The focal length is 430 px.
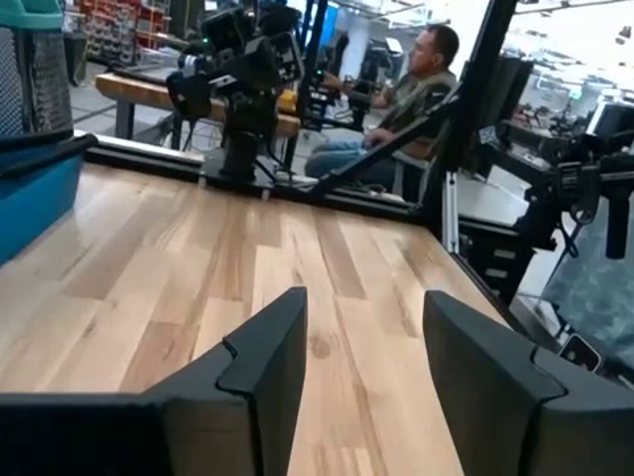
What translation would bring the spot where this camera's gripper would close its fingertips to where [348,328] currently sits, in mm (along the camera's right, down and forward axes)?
(16, 65, 290)

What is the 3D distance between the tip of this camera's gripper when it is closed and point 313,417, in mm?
215

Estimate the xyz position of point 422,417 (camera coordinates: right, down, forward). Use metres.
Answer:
(0.079, 0.134, 0.316)

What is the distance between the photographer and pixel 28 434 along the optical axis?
0.035 meters

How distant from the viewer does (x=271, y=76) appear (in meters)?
0.555

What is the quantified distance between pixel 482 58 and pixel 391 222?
310mm

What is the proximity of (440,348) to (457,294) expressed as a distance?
0.441 metres

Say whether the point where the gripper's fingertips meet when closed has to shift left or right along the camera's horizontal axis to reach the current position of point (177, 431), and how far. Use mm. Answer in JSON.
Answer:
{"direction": "left", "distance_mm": 25}

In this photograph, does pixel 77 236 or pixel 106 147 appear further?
pixel 106 147

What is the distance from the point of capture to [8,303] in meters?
0.338

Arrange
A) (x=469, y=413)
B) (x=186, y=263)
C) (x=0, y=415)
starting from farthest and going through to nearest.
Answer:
1. (x=186, y=263)
2. (x=469, y=413)
3. (x=0, y=415)

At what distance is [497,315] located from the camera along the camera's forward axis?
1.571 feet

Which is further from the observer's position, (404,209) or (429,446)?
(404,209)

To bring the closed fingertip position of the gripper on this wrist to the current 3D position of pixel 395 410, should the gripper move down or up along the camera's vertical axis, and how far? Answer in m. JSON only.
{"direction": "down", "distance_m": 0.109}

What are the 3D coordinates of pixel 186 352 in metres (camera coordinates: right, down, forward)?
(-0.099, 0.088, 0.329)

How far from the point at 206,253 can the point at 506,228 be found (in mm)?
603

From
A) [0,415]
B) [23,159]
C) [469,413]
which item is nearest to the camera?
[0,415]

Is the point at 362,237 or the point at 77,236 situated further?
the point at 362,237

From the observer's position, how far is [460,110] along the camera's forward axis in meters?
0.726

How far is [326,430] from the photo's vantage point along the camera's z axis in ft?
0.943

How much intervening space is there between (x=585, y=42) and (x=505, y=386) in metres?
3.108

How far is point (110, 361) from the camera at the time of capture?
30.5cm

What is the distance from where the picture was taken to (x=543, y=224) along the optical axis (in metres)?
0.827

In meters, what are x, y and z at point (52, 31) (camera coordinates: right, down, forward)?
(-0.343, -0.268, 0.562)

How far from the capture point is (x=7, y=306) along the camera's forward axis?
0.335 meters

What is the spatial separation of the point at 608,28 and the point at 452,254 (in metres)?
2.603
